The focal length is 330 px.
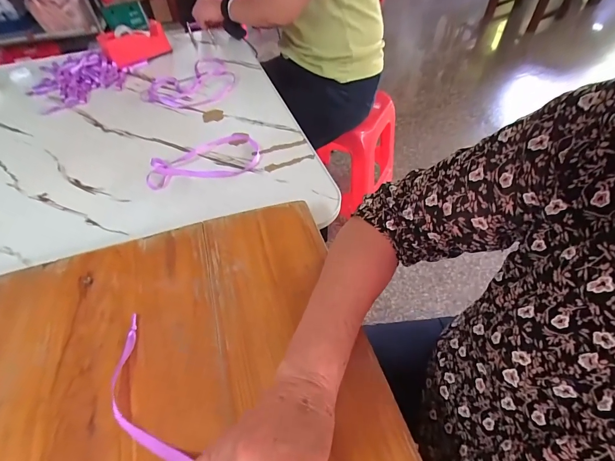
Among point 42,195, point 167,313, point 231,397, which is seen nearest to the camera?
point 231,397

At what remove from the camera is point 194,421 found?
291 mm

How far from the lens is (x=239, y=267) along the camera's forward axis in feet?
1.283

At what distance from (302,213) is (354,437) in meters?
0.264

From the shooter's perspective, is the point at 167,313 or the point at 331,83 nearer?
the point at 167,313

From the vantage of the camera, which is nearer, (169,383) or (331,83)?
(169,383)

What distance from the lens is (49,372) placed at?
324 millimetres

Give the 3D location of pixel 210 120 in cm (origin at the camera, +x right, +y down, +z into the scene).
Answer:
(-19.9, -22.7, 67.6)

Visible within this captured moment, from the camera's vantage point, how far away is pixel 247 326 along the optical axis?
1.138ft

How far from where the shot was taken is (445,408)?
35.3 cm

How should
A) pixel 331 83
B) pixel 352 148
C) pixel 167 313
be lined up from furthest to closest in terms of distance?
pixel 352 148, pixel 331 83, pixel 167 313

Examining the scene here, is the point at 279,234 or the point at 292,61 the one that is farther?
the point at 292,61

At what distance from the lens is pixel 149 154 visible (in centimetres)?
58.5

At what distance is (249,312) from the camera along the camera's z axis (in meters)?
0.356

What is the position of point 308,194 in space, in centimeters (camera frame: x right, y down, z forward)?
(0.1, -5.8, 53.0)

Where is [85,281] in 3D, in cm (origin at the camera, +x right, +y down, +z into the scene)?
(-26.1, 6.0, 38.6)

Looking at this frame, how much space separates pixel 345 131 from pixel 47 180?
0.786 m

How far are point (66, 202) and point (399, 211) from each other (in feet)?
1.727

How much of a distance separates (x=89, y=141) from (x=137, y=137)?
0.091 meters

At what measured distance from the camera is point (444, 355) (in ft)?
1.247

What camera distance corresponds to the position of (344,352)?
27.8 centimetres

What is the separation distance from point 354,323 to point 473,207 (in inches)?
5.65

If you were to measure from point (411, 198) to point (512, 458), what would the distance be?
0.742ft
